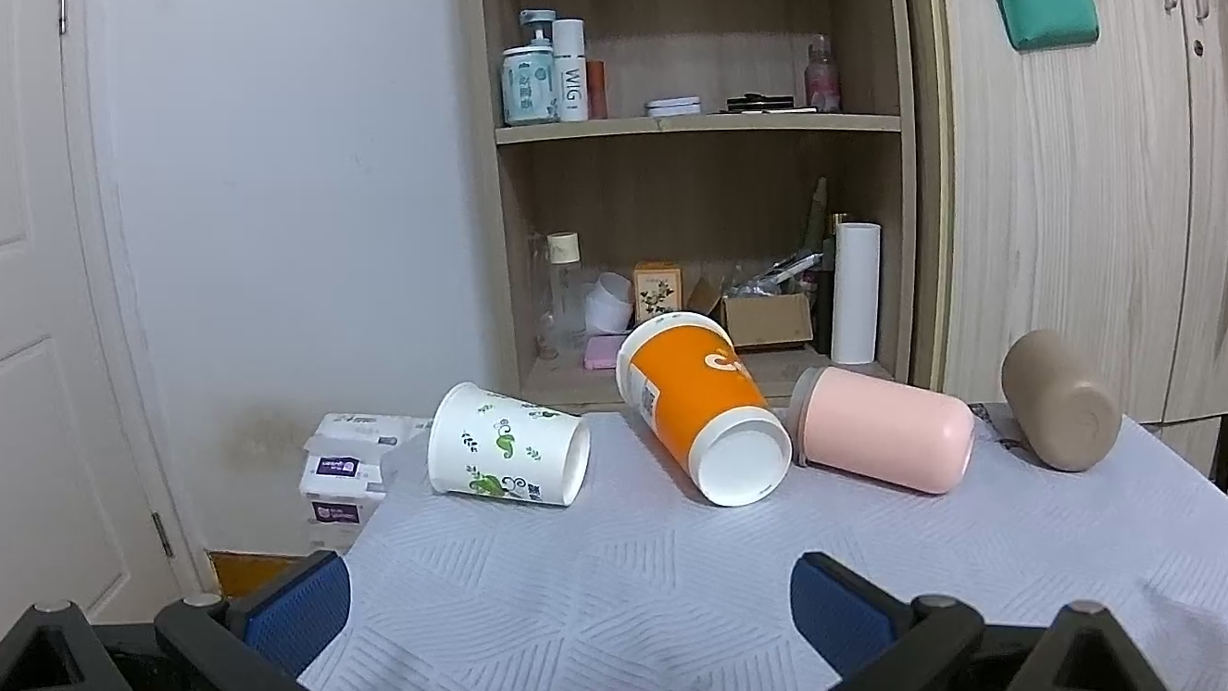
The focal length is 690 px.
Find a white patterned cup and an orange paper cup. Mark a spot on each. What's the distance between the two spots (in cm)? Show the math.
White patterned cup: at (494, 446), depth ≈ 38.6 cm
Orange paper cup: at (680, 374), depth ≈ 42.0 cm
Gap in the image plane ≈ 11.7 cm
Depth gap = 42.0 - 38.6 = 3.4 cm
Straight-line distance = sqrt(gap in the image plane^2 + depth gap^2) = sqrt(11.7^2 + 3.4^2) = 12.2 cm
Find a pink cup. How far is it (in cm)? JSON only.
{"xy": [880, 429], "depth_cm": 38.0}
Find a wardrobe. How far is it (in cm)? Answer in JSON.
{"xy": [1101, 178], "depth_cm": 58.0}
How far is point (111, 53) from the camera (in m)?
1.022
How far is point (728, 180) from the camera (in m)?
0.960
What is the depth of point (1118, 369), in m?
0.657
